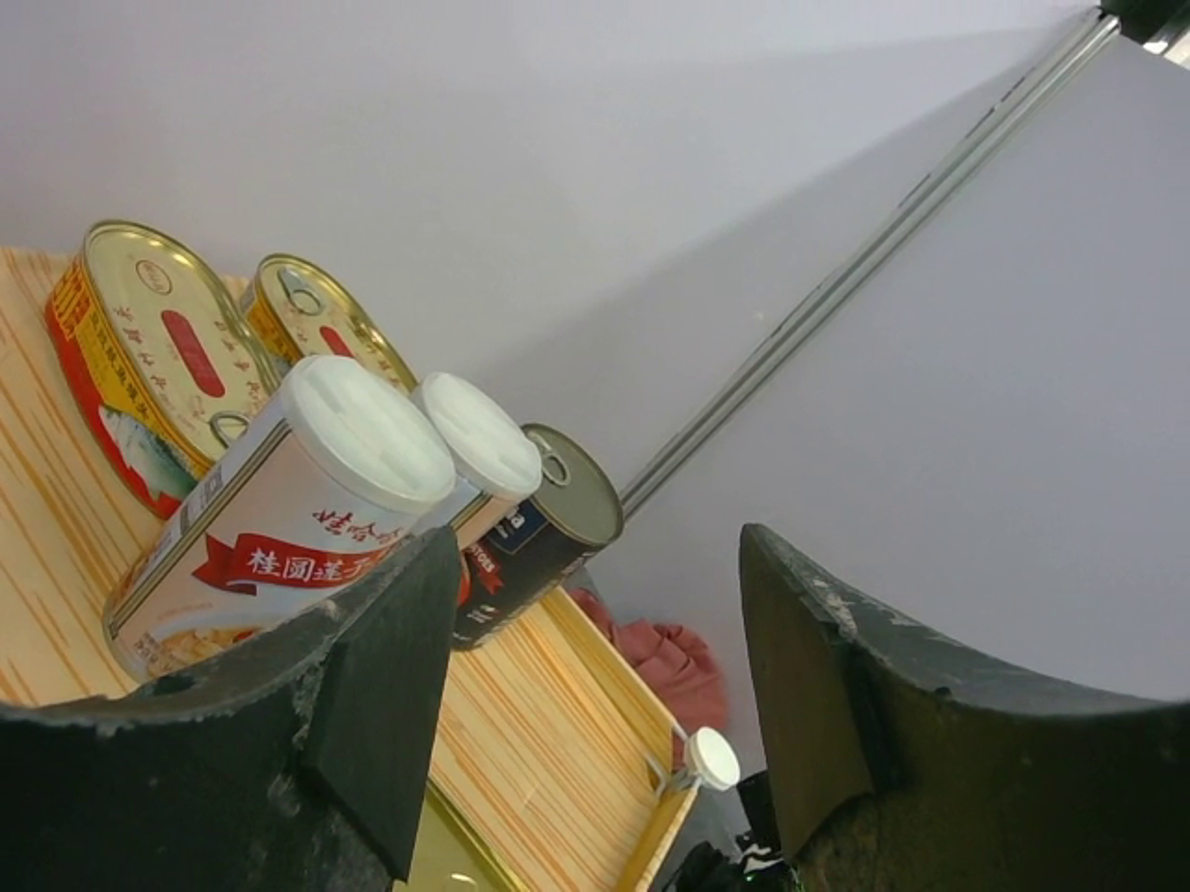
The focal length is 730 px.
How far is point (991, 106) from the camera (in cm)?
86.2
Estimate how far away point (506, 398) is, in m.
0.810
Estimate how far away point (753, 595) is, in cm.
13.1
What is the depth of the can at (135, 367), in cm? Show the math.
Physical size ≈ 8.4 cm
Edge pixels: (78, 402), (235, 306)
Size in pixels = √((235 - 78)² + (402 - 306)²) = 184 px
Depth = focal length · physical size / size in pixels = 730 · 8.4 / 184 = 33.3 cm
